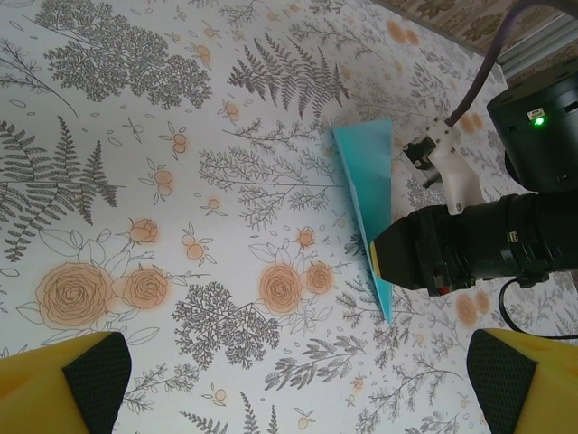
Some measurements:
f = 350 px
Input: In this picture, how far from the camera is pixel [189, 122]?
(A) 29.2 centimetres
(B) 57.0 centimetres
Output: A
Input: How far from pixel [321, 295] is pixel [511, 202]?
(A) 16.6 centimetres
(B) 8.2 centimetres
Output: A
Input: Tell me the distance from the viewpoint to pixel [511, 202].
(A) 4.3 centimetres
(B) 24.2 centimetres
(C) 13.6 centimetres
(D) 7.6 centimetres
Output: B
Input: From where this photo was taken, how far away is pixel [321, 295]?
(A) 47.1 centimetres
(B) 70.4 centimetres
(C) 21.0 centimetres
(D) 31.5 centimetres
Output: D
